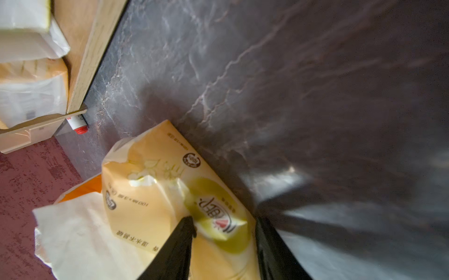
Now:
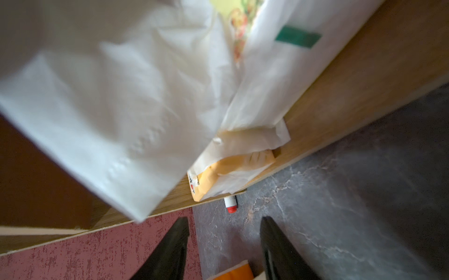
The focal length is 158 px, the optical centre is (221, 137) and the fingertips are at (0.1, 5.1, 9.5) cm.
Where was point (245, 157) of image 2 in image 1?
[9, 67]
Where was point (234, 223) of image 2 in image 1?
[93, 143]
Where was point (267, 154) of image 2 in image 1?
[50, 64]
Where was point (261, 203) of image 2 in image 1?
[100, 117]
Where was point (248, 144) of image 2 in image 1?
[9, 51]
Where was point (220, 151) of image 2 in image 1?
out of view
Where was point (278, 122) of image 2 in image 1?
[48, 26]
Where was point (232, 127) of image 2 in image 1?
out of view
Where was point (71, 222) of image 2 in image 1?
out of view
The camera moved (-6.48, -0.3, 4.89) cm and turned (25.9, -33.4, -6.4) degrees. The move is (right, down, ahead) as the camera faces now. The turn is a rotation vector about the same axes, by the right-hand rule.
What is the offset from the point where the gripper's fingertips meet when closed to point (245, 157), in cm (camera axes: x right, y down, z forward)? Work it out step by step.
In image 1: (9, 67)
Lens distortion: small
Corrected for the turn = (9, 67) rotated by (-25.9, 33.4, 6.4) degrees = (172, 144)
Parallax in x = 172 - 245 = -73 px
Pixels from centre = 172 - 221 = -49 px
Depth = (focal length * move right - pixels from centre * move ahead) / parallax = (158 * (-6.48) - (-49) * 4.89) / (-73) = (-1023.84 - (-239.61)) / (-73) = -784.23 / (-73) = 10.7 cm
Right of the camera = (x - centre x) * depth / focal length = (245 - 221) * 10.7 / 158 = 1.6 cm
Down from the camera = (y - centre y) * depth / focal length = (157 - 137) * 10.7 / 158 = 1.4 cm
From the fingertips = (right, down, depth) - fingertips = (1.6, 1.4, 10.7) - (0.1, 5.1, 9.5) = (1.5, -3.7, 1.2) cm
If I closed now, would that point be between the fingertips? no
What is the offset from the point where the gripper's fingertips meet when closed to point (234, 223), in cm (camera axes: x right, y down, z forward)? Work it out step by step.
In image 1: (93, 143)
Lens distortion: small
Corrected for the turn = (93, 143) rotated by (-25.9, 33.4, 6.4) degrees = (197, 204)
Parallax in x = 197 - 234 = -37 px
Pixels from centre = 197 - 221 = -24 px
Depth = (focal length * move right - pixels from centre * move ahead) / parallax = (158 * (-6.48) - (-24) * 4.89) / (-37) = (-1023.84 - (-117.36)) / (-37) = -906.48 / (-37) = 24.5 cm
Right of the camera ~ 2.0 cm
Down from the camera ~ 12.6 cm
From the fingertips = (right, down, depth) - fingertips = (2.0, 12.6, 24.5) - (0.1, 5.1, 9.5) = (1.9, 7.5, 15.0) cm
If I closed now, would that point be between the fingertips? no
